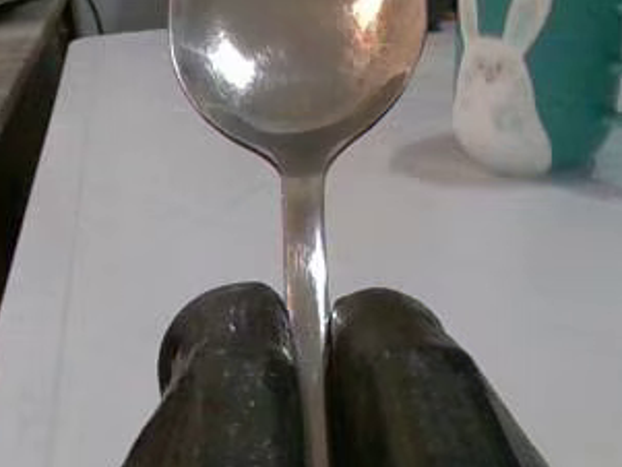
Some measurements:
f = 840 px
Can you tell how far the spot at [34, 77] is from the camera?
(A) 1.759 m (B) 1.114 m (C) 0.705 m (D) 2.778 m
(C) 0.705 m

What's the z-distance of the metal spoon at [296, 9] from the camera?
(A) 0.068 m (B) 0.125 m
(B) 0.125 m

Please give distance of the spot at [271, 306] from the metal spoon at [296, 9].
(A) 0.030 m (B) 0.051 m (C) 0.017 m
(B) 0.051 m

